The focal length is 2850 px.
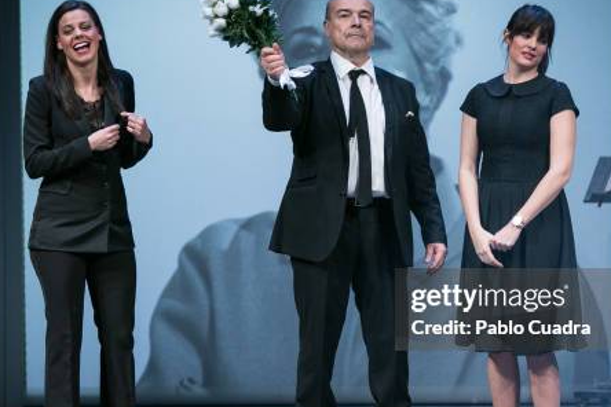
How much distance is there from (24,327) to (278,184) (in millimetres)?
1459

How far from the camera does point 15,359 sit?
14113mm

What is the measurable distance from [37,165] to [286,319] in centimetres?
597

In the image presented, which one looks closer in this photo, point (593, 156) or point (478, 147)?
point (478, 147)

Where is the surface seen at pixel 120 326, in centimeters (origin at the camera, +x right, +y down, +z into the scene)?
(-56, 37, 856)

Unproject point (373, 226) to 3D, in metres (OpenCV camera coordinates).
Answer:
(0.20, 0.07, 8.55)

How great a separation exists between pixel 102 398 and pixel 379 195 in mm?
1029

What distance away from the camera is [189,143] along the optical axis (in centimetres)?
1423

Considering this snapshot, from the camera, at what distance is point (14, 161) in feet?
46.4

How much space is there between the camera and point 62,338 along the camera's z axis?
8.41 meters

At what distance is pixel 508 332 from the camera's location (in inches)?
332

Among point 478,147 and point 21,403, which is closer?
point 478,147

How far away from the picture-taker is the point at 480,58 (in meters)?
14.3

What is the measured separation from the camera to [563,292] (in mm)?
8425

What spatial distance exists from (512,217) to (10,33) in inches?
236

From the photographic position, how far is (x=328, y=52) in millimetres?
14253

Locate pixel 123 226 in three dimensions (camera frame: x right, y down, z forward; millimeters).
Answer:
(-549, 68, 8581)

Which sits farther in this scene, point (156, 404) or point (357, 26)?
point (156, 404)

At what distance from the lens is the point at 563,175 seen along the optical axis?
8434mm

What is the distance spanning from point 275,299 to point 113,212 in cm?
583

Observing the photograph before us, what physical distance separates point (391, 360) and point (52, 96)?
4.24 feet
